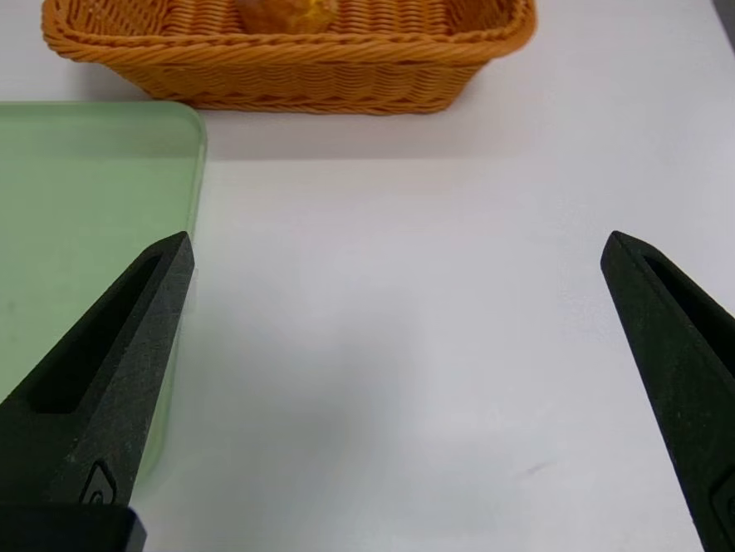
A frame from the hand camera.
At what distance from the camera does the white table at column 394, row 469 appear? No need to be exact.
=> About 29 cm
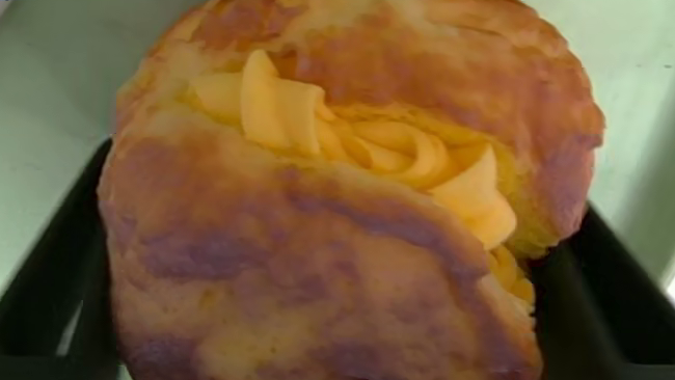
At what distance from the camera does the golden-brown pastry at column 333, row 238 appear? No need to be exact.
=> About 8 cm
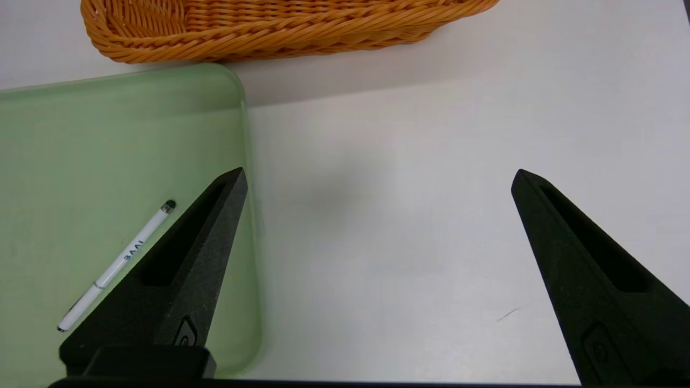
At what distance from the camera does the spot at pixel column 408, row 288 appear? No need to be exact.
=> About 29 cm
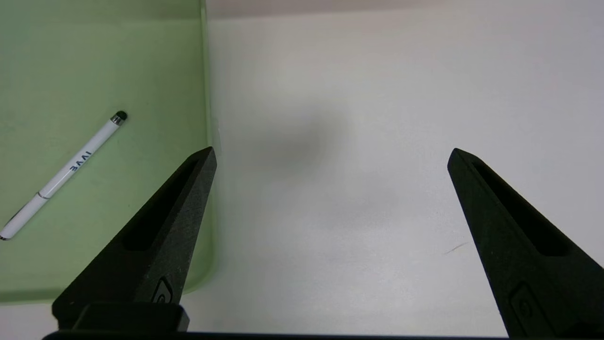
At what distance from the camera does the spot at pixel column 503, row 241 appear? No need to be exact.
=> About 8 cm
